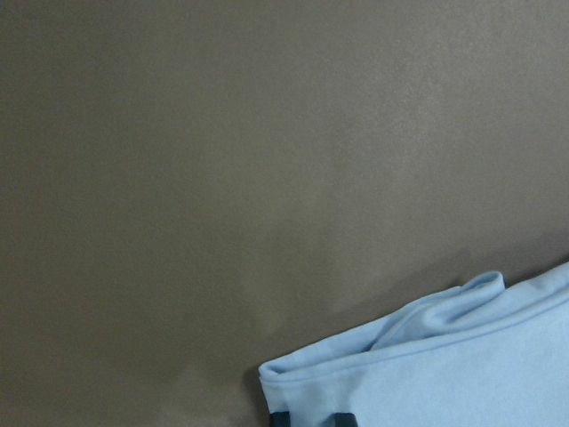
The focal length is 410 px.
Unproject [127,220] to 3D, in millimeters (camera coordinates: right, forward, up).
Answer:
(-56, 146, -2)

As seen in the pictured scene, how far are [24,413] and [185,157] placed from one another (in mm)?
102

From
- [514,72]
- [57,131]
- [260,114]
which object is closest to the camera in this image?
[57,131]

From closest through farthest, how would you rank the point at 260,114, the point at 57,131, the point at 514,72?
the point at 57,131 < the point at 260,114 < the point at 514,72

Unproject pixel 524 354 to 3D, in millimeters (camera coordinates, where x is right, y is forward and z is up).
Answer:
(101, 173, -58)

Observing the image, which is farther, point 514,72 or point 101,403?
point 514,72

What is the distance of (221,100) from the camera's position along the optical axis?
0.16 m

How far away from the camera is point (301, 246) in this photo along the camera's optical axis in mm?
166

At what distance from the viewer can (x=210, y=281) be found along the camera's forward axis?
0.15 meters

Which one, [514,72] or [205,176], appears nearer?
[205,176]

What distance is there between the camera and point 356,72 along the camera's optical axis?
173mm

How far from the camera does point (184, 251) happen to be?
15.2 cm

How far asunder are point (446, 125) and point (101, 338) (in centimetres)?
16.5

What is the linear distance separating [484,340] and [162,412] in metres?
0.13

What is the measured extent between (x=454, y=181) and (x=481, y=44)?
0.216 ft

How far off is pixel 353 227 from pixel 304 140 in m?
0.04

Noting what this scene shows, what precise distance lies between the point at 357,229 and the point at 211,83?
0.271ft

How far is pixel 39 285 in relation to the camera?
0.452 ft

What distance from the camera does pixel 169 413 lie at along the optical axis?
15.0 centimetres

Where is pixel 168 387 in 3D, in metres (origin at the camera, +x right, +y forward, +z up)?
(-0.042, 0.150, -0.062)

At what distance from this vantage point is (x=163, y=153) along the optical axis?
0.15 metres

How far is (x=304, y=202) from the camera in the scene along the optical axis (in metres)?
0.17
